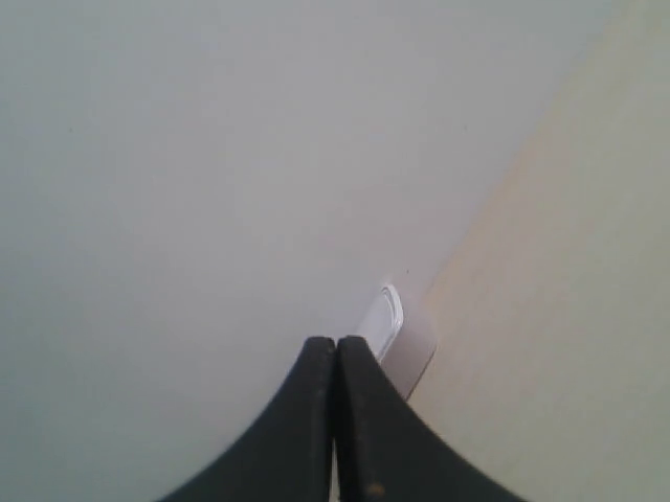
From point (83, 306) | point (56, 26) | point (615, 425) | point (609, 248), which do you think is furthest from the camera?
point (83, 306)

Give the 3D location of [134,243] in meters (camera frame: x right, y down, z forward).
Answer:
(-0.266, 0.018, 0.695)

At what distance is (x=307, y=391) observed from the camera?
0.294 feet

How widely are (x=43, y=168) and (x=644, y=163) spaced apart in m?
0.663

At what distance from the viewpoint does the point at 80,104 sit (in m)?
0.634

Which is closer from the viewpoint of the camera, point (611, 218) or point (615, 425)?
point (615, 425)

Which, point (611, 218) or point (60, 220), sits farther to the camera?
point (60, 220)

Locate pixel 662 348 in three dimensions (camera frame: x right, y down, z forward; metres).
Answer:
(0.207, 0.075, 0.328)

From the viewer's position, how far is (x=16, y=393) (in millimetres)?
763

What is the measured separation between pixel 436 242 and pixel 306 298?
19.9cm

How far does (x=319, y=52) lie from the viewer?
62.2 cm

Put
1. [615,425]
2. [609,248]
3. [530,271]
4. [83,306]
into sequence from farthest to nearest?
[83,306]
[530,271]
[609,248]
[615,425]

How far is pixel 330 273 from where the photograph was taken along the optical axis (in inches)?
28.37

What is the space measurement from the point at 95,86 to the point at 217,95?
0.474 ft

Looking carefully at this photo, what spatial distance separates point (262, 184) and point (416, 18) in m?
0.277

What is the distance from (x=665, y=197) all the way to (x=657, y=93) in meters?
0.124

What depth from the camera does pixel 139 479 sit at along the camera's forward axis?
2.701 feet

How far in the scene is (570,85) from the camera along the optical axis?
626 mm

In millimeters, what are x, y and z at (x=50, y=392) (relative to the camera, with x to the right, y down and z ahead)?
(-415, 239, 765)

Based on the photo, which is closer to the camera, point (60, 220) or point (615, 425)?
point (615, 425)

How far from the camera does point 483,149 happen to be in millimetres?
668

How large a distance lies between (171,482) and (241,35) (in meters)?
0.684

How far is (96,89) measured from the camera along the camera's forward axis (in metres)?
0.629
